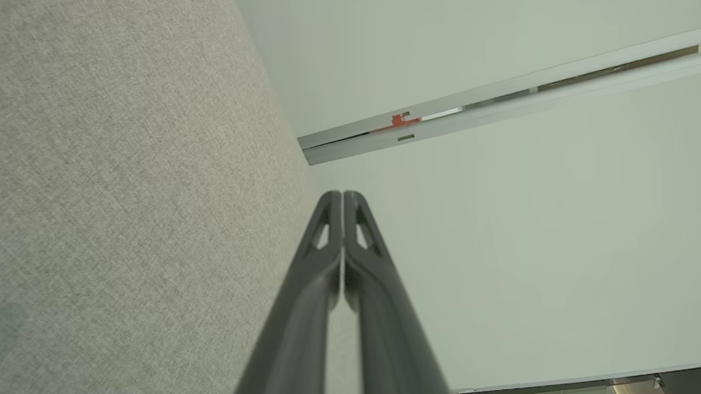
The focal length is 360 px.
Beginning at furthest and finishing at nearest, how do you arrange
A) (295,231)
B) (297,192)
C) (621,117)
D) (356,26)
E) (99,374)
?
(621,117), (356,26), (297,192), (295,231), (99,374)

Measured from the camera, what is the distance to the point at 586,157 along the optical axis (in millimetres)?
762

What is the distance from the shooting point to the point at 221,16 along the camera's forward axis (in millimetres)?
317

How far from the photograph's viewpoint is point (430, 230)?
89.9 centimetres

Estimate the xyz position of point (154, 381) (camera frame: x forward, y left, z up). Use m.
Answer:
(0.178, 0.099, -0.094)

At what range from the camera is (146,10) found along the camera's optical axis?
0.220m

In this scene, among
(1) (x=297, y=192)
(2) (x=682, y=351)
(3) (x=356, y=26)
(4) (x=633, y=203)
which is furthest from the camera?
(2) (x=682, y=351)

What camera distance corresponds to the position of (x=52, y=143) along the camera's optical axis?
0.485 ft

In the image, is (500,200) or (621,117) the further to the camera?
(500,200)

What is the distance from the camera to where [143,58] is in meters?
0.208

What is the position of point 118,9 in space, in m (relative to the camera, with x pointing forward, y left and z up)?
(0.196, 0.136, 0.111)

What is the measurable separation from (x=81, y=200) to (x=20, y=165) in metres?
0.029

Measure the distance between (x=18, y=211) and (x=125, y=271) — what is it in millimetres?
55

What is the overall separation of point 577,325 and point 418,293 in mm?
458

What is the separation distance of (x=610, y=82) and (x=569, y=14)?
159 millimetres

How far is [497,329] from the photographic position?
3.538ft

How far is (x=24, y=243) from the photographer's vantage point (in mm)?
132

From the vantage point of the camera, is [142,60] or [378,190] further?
[378,190]

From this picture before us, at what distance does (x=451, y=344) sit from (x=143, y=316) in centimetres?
112.3

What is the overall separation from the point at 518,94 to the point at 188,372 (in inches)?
28.53

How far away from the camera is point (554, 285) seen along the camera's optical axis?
966 millimetres

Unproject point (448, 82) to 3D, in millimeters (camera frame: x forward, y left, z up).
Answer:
(698, -191, 223)

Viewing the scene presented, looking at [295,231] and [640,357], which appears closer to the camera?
[295,231]
